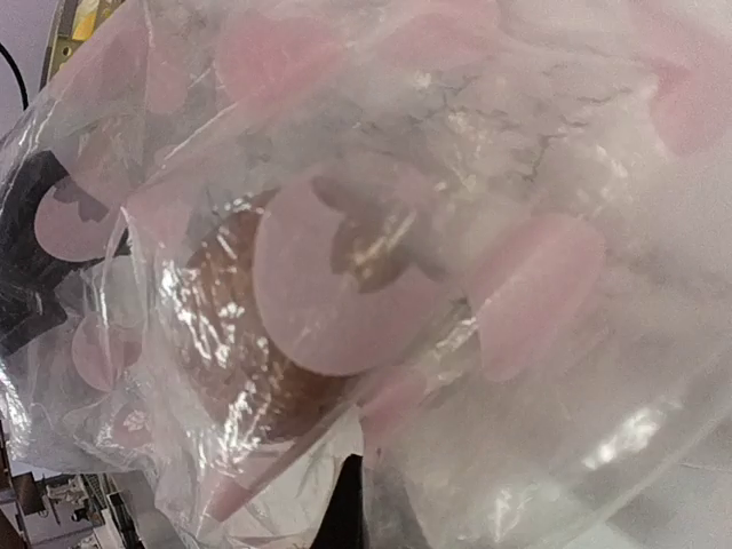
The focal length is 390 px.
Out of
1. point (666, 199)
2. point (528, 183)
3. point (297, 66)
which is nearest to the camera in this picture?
point (666, 199)

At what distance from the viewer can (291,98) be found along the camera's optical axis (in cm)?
14.1

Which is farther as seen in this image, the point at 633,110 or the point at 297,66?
the point at 297,66

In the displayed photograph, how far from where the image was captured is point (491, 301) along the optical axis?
0.099 m

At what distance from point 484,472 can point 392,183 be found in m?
0.089

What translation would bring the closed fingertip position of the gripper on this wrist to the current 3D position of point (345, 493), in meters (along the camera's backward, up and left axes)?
(0.020, 0.006, 0.003)

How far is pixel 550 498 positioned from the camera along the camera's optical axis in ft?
0.289

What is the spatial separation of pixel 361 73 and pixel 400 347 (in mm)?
89

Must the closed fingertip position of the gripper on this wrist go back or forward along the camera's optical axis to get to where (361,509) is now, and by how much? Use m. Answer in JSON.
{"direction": "back", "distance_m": 0.024}

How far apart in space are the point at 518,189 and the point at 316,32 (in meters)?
0.098

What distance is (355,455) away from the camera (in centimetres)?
8.9

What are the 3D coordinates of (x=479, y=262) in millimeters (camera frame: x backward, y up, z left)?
(-101, 2, -33)

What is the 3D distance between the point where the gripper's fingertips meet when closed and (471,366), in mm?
41

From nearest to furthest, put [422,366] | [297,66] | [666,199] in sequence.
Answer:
[666,199] < [422,366] < [297,66]

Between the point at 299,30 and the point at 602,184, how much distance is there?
0.409 ft

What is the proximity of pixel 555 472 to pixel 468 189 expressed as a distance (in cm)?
8.1

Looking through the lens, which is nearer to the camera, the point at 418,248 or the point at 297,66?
the point at 418,248

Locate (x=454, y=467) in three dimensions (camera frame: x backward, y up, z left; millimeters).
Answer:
(-103, -57, -28)

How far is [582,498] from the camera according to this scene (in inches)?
3.26

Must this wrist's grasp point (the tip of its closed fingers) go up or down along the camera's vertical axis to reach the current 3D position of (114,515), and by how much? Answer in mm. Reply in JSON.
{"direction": "down", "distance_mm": 496}

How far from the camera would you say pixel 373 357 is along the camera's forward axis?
0.385 feet

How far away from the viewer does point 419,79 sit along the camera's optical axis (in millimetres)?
107

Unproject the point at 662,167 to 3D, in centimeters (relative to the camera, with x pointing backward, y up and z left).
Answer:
(-6.7, 2.3, -6.8)

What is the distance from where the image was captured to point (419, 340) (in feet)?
0.370

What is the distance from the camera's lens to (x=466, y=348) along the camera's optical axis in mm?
104

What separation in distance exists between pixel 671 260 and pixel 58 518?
12.897 feet

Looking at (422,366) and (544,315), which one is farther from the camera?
(422,366)
